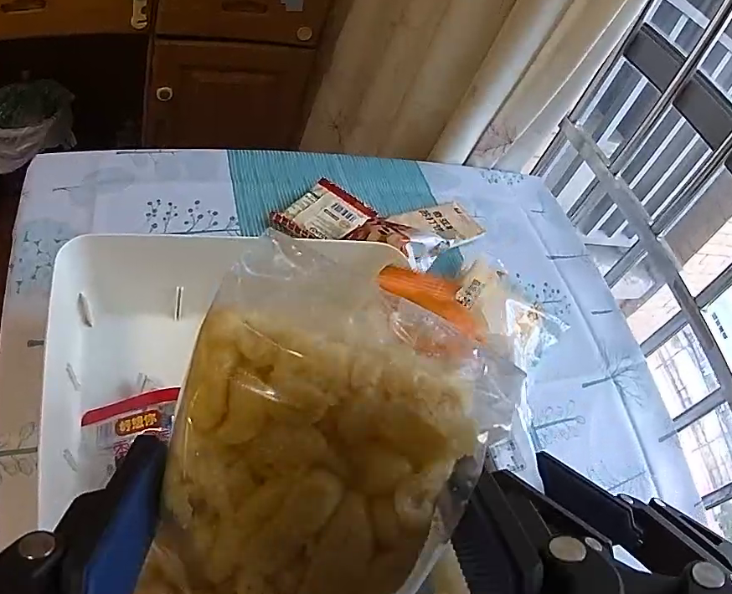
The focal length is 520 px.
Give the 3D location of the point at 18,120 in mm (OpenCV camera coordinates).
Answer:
(-847, -456, 1020)

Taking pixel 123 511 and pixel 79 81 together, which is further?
pixel 79 81

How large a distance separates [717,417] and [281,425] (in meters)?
0.66

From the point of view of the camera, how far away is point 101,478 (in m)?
0.29

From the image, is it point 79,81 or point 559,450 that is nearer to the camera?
point 559,450

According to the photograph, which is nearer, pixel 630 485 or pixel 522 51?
pixel 630 485

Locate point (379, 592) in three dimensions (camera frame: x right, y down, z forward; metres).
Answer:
(0.005, 0.061, 0.094)

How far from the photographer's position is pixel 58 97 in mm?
1101

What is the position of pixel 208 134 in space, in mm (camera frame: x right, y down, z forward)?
(-336, -359, 1053)

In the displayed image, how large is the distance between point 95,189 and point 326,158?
0.25 metres

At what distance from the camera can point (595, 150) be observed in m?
0.71

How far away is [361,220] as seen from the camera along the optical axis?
50.1cm

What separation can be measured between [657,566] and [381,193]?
1.527ft

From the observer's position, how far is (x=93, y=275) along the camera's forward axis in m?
0.32

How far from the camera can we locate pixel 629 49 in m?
0.64

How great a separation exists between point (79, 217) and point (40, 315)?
10.7 cm

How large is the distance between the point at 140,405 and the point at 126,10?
2.612 feet

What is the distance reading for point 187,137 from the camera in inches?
41.05

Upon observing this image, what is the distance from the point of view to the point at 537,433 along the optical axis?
0.44 metres

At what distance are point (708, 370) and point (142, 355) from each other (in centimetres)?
65.1

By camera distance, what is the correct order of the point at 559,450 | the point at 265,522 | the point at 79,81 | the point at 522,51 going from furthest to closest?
the point at 79,81 > the point at 522,51 > the point at 559,450 > the point at 265,522

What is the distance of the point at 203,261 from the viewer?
0.35 metres

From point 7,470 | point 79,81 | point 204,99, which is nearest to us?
point 7,470
